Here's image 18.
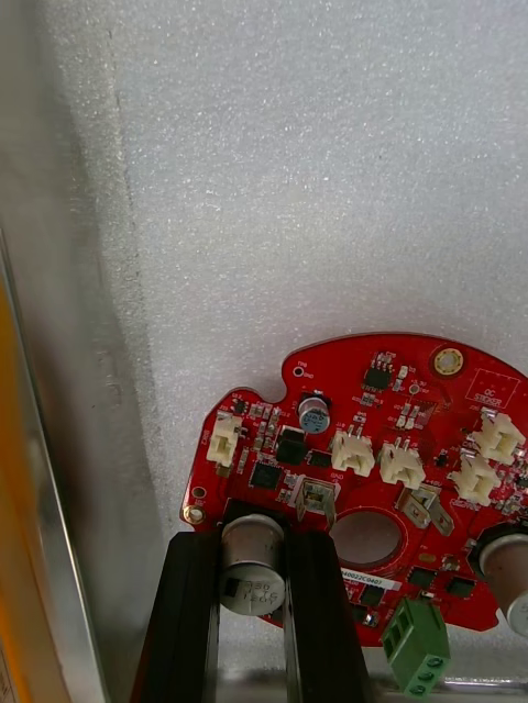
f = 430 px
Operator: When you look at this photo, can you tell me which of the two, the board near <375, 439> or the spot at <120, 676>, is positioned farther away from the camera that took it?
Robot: Probably the spot at <120, 676>.
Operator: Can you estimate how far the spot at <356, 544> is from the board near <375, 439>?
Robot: ~3.3 cm
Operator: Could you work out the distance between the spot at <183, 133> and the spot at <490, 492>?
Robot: Best guess: 10.7 cm.
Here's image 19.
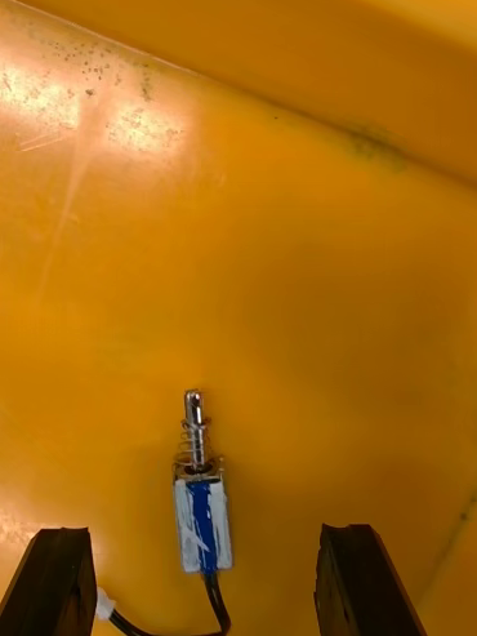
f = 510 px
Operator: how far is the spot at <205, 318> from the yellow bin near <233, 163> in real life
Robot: Approximately 4.6 cm.
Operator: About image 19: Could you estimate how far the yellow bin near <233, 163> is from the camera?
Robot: It's roughly 14.5 cm from the lens.
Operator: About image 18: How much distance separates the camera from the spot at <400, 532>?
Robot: Around 10.8 cm.
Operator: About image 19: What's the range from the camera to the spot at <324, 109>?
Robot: 13.6 cm, roughly.
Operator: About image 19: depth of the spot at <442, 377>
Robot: Looks like 16.1 cm.
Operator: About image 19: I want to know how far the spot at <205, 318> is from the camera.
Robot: Close to 15.3 cm.
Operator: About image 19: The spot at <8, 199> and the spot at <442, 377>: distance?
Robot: I get 14.2 cm.
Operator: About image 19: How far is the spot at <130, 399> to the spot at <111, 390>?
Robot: Straight line: 0.7 cm.
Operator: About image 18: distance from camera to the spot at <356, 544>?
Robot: The camera is 11.0 cm from the spot at <356, 544>.
